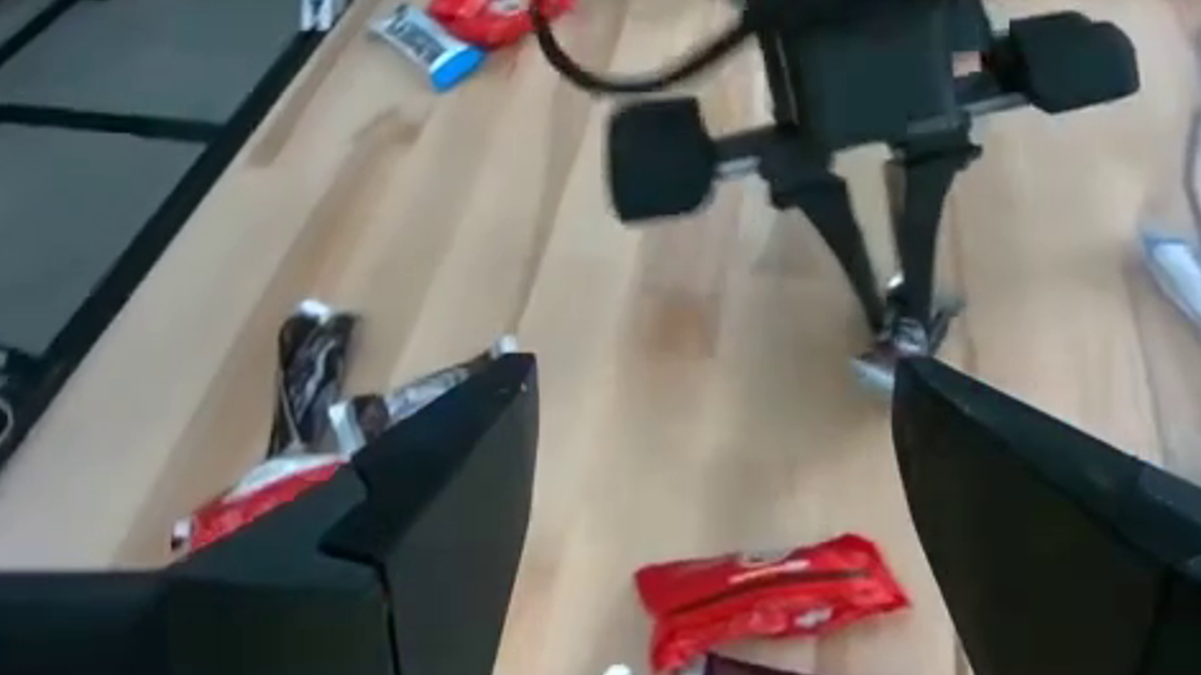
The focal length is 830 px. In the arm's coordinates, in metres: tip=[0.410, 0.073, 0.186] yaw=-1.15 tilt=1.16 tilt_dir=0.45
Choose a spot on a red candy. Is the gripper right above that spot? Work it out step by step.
Red candy: at (795, 594)
Where the gripper would land: below the picture
Error right in the picture ~ 0.020 m
Error up in the picture ~ 0.048 m
Picture right, in the arm's axes = (cos(yaw), sin(yaw)) = (cos(-1.15), sin(-1.15)) = (0.408, -0.913)
Picture up, in the arm's axes = (-sin(yaw), cos(yaw)) = (0.913, 0.408)
Move = error right * picture right + error up * picture up = 0.020 * (0.408, -0.913) + 0.048 * (0.913, 0.408) = (0.052, 0.001) m
Target = tip + move = (0.410, 0.073) + (0.052, 0.001) = (0.462, 0.074) m
Distance to move = sqrt(0.052**2 + 0.001**2) = 0.052 m
Lined up (within 0.02 m)? 0.052 >= 0.02, so no
